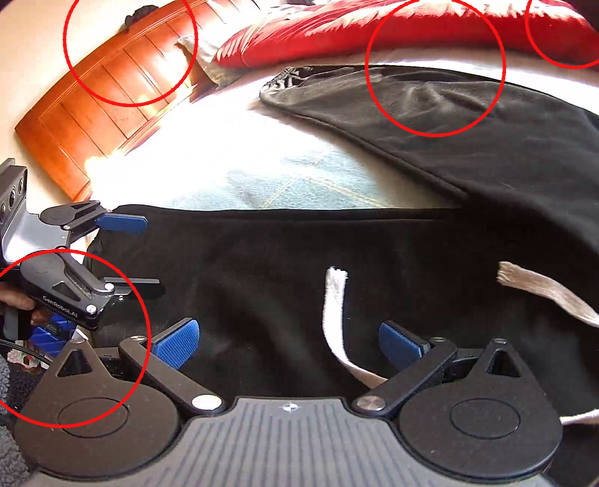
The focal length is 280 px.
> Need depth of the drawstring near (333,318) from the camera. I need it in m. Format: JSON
{"answer_m": 0.161}
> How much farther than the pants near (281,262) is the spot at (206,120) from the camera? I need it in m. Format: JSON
{"answer_m": 0.456}
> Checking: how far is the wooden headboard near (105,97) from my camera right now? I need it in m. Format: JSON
{"answer_m": 0.878}
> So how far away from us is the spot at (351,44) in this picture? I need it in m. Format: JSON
{"answer_m": 0.513}
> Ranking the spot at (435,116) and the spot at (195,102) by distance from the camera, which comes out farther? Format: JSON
{"answer": "spot at (195,102)"}
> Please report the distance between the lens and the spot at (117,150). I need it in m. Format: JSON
{"answer_m": 1.007}
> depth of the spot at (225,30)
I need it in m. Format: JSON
{"answer_m": 0.974}
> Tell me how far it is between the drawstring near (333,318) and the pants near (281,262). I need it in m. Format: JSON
{"answer_m": 0.068}
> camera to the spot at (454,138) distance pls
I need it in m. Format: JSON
{"answer_m": 0.208}
